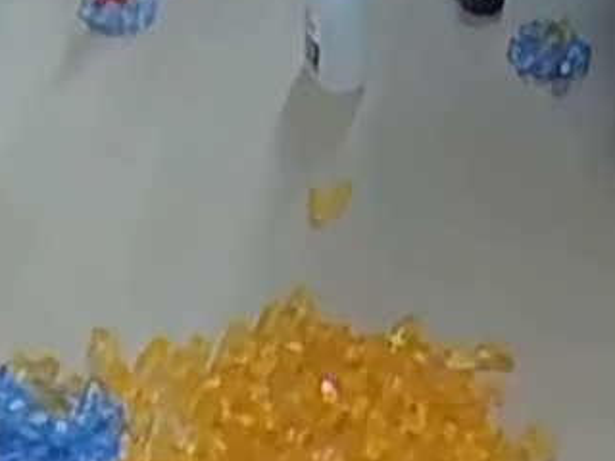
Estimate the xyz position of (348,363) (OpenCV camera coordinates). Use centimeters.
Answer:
(1.2, 4.0, 44.2)

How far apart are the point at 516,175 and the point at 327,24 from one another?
9.3cm

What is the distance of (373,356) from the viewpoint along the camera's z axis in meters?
0.442

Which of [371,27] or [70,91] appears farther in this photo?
[70,91]

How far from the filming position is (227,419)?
431 mm

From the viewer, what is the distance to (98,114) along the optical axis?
0.618 metres

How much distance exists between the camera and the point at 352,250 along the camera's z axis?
0.602m

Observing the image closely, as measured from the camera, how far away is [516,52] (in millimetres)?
590

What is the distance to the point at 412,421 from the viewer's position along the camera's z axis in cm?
41.7

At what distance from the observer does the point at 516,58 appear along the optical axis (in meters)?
0.588

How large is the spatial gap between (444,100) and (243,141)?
88 millimetres

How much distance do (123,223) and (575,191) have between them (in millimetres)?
195

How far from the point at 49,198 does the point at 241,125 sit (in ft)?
0.308

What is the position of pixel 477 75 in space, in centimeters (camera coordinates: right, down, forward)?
(6.7, -6.1, 57.5)

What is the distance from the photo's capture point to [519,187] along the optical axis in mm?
567

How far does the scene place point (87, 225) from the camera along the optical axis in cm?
63.5

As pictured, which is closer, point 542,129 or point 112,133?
point 542,129

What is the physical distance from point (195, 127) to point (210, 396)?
193mm

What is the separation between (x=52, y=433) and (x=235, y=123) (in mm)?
224

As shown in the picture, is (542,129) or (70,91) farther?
(70,91)

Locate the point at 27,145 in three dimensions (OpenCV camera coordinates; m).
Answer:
(-0.119, -0.037, 0.628)
